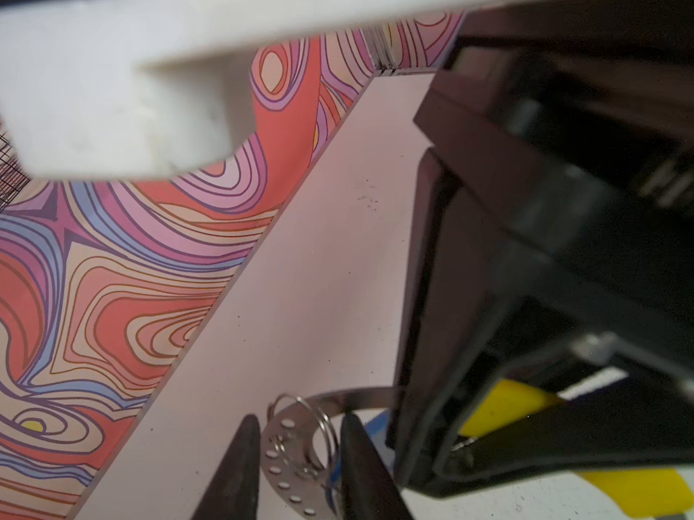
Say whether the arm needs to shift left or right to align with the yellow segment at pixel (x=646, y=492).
Right, no doubt.

